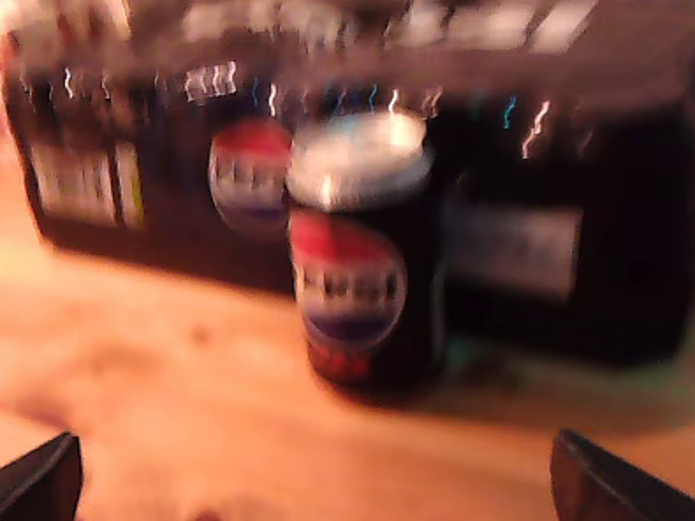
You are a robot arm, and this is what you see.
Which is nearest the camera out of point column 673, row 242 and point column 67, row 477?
It's point column 67, row 477.
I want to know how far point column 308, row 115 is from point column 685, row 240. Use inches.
I get 6.8 inches.
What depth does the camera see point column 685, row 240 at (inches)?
Close to 13.4 inches.
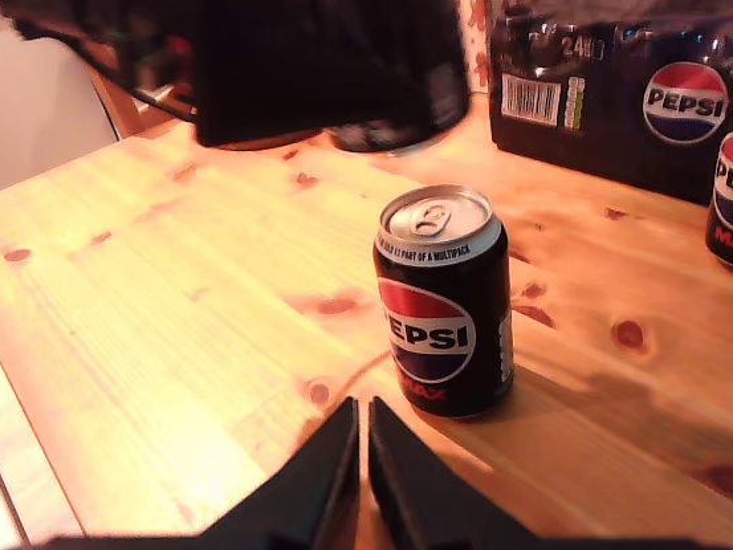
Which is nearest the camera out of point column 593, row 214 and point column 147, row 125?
It's point column 593, row 214.
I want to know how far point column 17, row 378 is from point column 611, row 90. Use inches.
I get 19.1 inches.
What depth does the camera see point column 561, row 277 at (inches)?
Close to 16.1 inches.
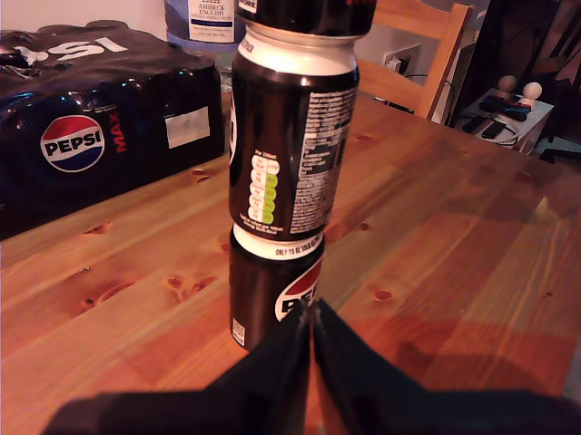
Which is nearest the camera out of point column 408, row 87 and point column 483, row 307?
It's point column 483, row 307.
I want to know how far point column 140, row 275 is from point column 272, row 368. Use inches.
I get 12.8 inches.
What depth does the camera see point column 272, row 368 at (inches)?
Close to 3.0 inches.
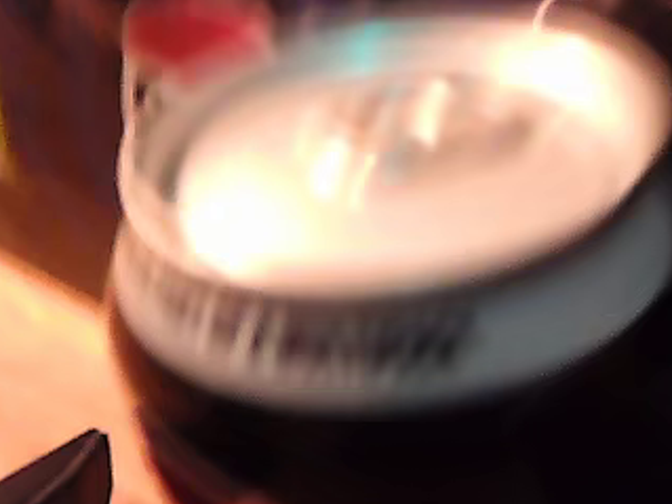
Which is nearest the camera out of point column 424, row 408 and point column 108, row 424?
It's point column 424, row 408.
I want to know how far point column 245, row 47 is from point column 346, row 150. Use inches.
I get 3.3 inches.
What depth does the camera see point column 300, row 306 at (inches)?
Close to 3.2 inches.
